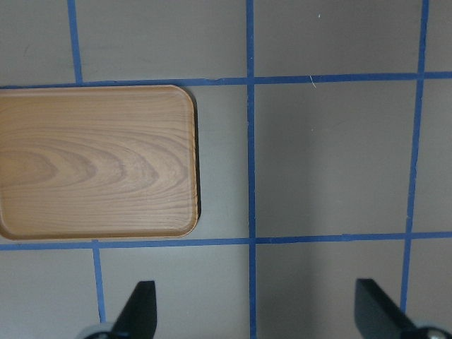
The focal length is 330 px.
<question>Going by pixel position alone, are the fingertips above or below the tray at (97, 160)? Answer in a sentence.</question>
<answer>The fingertips appear below the tray at (97, 160) in the photo.</answer>
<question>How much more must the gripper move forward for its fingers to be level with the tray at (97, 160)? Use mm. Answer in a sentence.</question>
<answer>Looking down the gripper's axis, the fingertips are behind the tray at (97, 160) by 324 mm.</answer>
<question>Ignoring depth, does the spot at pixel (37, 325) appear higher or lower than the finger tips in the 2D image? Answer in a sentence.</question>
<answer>In the 2D image, the spot at pixel (37, 325) appears lower than the finger tips.</answer>
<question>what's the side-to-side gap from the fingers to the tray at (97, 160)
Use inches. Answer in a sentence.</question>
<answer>Seen from the wrist camera, the tray at (97, 160) is offset from the fingertips by 8.1 in left.</answer>
